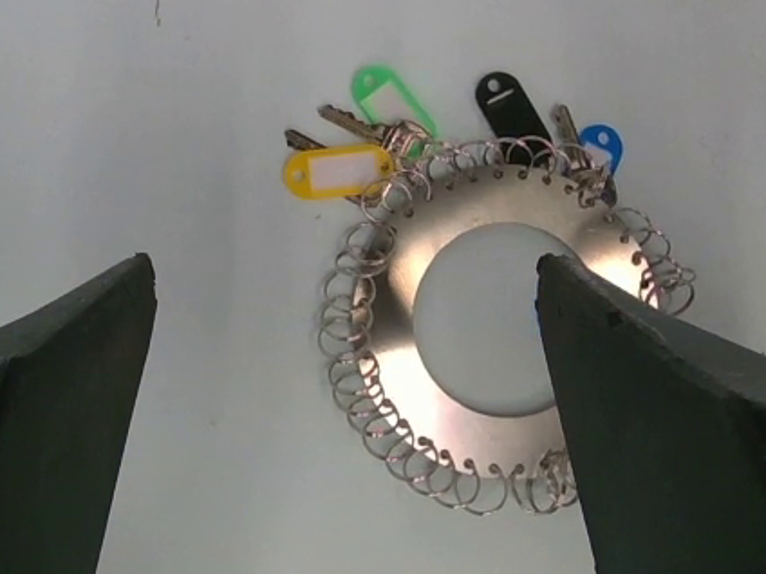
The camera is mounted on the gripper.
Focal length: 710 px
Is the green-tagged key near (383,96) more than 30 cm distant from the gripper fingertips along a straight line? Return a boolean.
false

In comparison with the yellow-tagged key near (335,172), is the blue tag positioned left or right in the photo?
right

